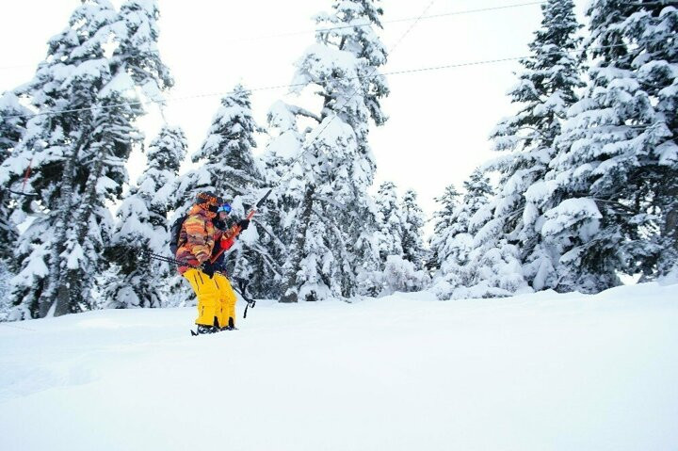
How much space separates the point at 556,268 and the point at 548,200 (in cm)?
264

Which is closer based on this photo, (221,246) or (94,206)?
(221,246)

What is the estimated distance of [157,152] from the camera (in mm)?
19344

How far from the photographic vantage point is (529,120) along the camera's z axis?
48.4 ft

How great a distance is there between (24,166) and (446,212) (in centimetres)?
2953

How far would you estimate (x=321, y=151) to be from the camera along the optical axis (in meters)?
13.4

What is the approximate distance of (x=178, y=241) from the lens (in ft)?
17.3

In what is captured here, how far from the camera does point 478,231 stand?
1520 cm

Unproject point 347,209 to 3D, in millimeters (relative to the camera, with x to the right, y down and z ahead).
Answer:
(363, -650, 15203)

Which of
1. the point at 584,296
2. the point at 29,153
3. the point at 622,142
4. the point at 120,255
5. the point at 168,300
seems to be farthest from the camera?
the point at 168,300

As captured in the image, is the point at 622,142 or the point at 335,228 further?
the point at 335,228

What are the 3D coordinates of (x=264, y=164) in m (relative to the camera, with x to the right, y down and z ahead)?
(-3.74, -3.06, 18.69)

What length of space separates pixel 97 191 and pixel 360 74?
424 inches

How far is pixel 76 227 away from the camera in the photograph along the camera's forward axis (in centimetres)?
1361

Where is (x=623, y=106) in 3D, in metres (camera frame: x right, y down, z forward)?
(7.44, -3.10, 9.77)

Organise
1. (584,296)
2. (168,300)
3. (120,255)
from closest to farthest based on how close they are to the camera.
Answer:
(584,296)
(120,255)
(168,300)

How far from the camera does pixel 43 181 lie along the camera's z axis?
14906 mm

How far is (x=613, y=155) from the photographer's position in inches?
396

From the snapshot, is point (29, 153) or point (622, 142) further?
point (29, 153)

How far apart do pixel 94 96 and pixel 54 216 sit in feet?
16.2

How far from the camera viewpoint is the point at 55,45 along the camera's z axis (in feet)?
49.5

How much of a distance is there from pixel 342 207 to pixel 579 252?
816cm

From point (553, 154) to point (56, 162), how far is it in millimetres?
19048
